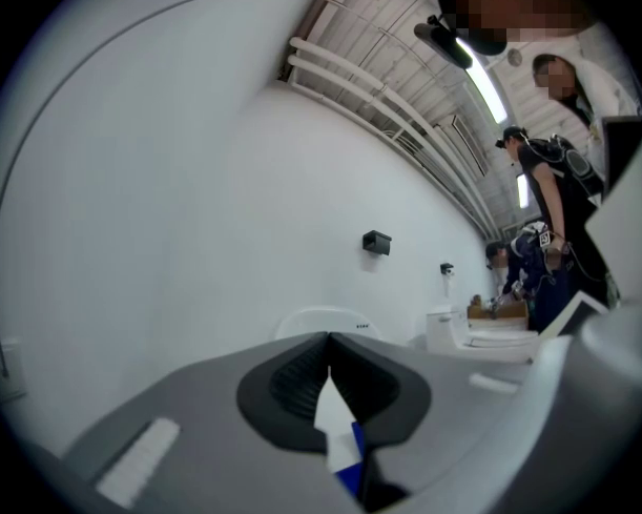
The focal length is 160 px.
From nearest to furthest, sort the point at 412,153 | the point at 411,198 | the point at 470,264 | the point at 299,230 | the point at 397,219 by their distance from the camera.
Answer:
the point at 299,230
the point at 397,219
the point at 411,198
the point at 412,153
the point at 470,264

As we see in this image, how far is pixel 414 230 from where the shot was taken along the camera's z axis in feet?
4.225

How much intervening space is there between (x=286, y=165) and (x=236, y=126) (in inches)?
16.79

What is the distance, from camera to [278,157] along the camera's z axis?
2.750ft

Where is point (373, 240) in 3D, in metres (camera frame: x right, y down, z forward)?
(0.315, -0.101, 0.920)

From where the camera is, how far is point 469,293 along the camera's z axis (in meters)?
1.717

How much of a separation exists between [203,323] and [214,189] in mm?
609

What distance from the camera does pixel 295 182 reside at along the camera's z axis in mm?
854

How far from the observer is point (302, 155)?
91.2 centimetres

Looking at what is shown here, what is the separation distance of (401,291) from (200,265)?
48.04 inches

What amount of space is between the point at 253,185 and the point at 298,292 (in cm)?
59.2

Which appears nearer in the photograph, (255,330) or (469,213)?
(255,330)

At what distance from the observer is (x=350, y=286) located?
87.8 cm

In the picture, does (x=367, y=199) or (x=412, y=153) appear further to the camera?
(x=412, y=153)

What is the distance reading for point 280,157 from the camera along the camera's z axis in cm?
83.9

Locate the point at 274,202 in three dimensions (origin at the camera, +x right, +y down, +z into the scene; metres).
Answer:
(-0.239, -0.283, 0.778)

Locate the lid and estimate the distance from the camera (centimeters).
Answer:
[323, 323], 47.6 centimeters

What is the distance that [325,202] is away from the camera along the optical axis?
915 millimetres
